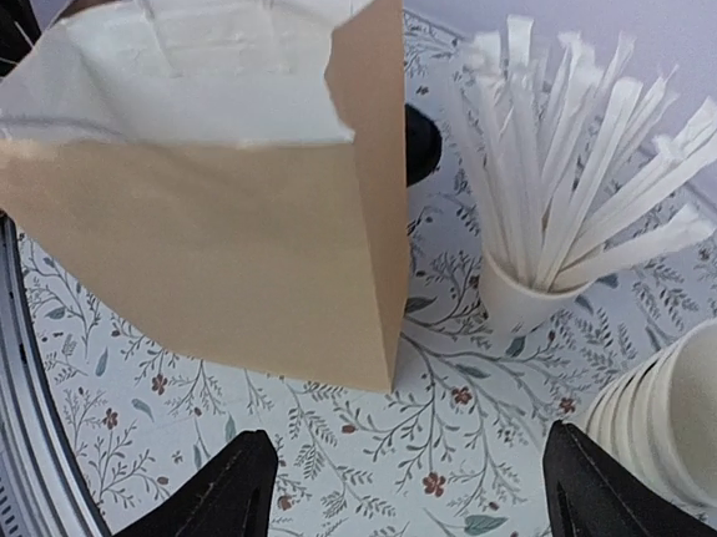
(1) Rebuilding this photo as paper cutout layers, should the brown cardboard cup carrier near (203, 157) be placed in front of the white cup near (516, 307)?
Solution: yes
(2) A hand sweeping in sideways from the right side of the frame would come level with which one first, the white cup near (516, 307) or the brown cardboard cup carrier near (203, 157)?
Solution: the white cup
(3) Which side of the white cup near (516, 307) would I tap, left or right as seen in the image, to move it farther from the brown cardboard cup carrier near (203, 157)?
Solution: left
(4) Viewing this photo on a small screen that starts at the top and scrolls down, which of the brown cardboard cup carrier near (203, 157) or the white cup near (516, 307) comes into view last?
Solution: the white cup
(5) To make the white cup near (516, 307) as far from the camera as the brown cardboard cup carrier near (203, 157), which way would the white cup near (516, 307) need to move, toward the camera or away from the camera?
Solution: toward the camera
